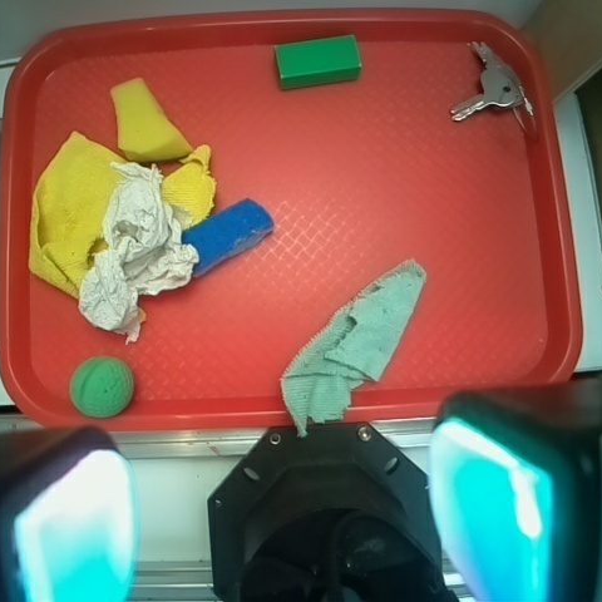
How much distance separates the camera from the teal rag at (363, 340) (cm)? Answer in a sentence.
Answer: The camera sees the teal rag at (363, 340) at a depth of 28.9 centimeters.
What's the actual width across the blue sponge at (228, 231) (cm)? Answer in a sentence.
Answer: The real width of the blue sponge at (228, 231) is roughly 3.2 centimeters.
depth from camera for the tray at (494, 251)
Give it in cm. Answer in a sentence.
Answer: In camera coordinates, the tray at (494, 251) has a depth of 31.5 centimeters.
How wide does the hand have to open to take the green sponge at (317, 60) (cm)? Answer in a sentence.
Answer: The real-world width of the green sponge at (317, 60) is close to 3.5 centimeters.
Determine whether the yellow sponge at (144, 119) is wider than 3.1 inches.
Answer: no
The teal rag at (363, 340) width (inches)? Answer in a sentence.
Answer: A gripper closing on the teal rag at (363, 340) needs an opening of about 2.1 inches.
